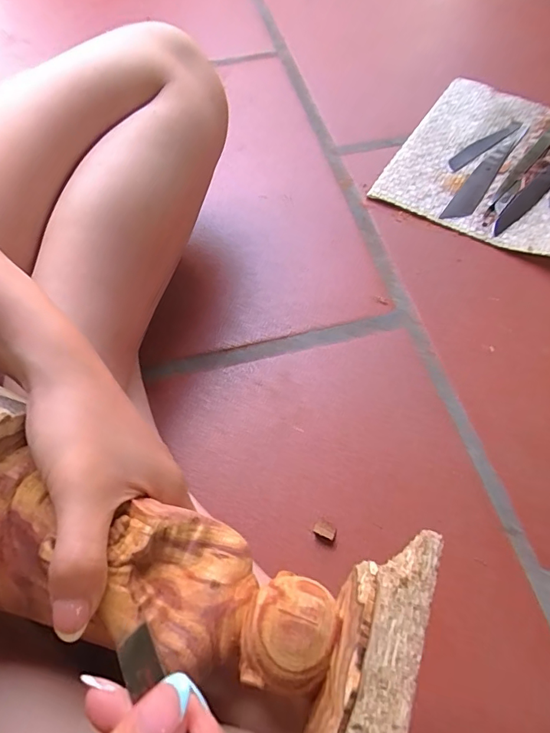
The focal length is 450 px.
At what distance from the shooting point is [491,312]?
1.552ft

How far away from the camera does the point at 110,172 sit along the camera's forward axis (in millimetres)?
325

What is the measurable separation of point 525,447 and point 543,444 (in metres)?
0.02

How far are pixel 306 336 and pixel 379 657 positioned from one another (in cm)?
31.6

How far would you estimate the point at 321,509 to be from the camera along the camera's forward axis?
0.36 m

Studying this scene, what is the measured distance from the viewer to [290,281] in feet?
1.58

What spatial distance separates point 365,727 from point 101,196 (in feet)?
1.09

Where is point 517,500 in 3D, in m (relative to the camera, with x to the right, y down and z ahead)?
(0.201, 0.111, 0.373)

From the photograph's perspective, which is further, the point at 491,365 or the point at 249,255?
the point at 249,255

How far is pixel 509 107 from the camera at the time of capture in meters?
0.67

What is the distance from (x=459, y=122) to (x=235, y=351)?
0.49 metres

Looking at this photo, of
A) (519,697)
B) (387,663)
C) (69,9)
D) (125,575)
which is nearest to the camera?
(387,663)

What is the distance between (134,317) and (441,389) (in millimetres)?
280

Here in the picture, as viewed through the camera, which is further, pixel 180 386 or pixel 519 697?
pixel 180 386

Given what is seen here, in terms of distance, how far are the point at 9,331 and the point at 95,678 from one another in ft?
0.49

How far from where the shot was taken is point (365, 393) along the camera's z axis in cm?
41.6

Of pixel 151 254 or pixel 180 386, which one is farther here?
pixel 180 386

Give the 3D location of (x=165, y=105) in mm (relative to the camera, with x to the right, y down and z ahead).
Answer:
(-85, -203, 351)

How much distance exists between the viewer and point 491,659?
317 millimetres

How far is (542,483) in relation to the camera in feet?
1.25

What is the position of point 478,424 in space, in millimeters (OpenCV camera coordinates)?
(183, 52, 406)

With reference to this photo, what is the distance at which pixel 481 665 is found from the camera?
31.5 centimetres

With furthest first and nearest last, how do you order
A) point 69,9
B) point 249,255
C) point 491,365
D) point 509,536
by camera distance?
point 69,9 → point 249,255 → point 491,365 → point 509,536
